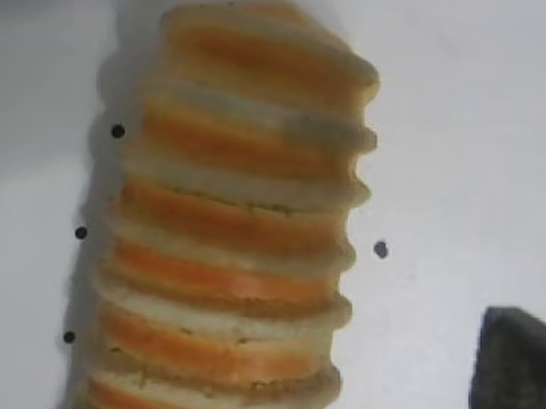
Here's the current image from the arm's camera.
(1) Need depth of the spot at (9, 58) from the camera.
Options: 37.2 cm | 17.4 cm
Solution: 17.4 cm
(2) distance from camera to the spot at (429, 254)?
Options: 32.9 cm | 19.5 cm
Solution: 19.5 cm
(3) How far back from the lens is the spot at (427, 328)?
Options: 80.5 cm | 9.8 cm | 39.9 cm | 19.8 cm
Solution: 19.8 cm
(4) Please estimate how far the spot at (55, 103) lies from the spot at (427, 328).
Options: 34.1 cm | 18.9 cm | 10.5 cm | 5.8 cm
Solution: 10.5 cm
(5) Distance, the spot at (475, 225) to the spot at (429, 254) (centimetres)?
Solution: 1.3 cm
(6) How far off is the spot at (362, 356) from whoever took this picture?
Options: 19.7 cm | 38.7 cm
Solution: 19.7 cm
